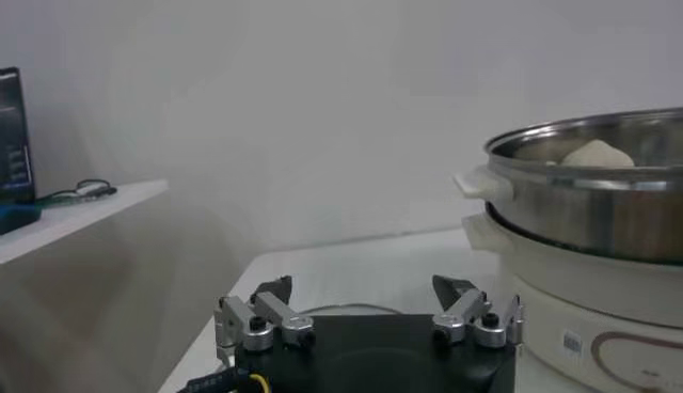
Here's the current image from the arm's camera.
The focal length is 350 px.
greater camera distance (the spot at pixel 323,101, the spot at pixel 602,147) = The spot at pixel 323,101.
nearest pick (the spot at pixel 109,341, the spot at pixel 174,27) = The spot at pixel 174,27.
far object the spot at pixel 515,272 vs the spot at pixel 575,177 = The spot at pixel 515,272.
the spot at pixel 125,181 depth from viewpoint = 75.6 cm.
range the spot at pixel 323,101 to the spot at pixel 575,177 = 50.1 cm.
